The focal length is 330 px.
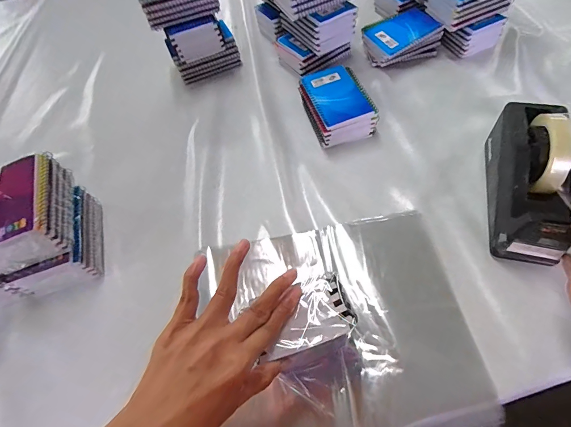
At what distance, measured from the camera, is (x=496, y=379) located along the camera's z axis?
13.91 inches

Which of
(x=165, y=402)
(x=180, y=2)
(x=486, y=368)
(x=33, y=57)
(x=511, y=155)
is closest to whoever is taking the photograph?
(x=165, y=402)

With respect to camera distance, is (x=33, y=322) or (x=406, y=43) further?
(x=406, y=43)

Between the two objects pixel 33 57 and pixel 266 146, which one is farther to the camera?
pixel 33 57

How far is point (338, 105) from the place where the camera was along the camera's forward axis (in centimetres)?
52.2

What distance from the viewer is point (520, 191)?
374 millimetres

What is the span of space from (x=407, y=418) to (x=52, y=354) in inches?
18.00

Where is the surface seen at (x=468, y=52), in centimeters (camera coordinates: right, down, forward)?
(36.5, -32.1, 60.5)

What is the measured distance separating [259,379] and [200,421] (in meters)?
0.054

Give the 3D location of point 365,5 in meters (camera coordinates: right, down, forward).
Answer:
(0.254, -0.652, 0.971)

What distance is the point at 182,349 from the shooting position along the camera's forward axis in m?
0.247

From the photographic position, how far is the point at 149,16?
57.5 cm

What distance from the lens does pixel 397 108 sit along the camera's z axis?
1.891 ft

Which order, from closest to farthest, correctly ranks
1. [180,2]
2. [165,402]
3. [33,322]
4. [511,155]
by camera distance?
[165,402], [511,155], [33,322], [180,2]

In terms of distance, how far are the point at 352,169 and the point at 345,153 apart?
40mm

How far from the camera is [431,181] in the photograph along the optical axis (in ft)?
1.577

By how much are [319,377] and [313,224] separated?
195 mm

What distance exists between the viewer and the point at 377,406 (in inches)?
14.13

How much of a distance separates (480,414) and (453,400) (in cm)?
3.1

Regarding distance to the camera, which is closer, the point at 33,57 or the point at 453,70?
the point at 453,70

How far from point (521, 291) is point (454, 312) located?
3.46 inches

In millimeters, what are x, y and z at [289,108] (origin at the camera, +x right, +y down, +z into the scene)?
(10, -204, 618)

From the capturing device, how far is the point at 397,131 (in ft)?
1.791
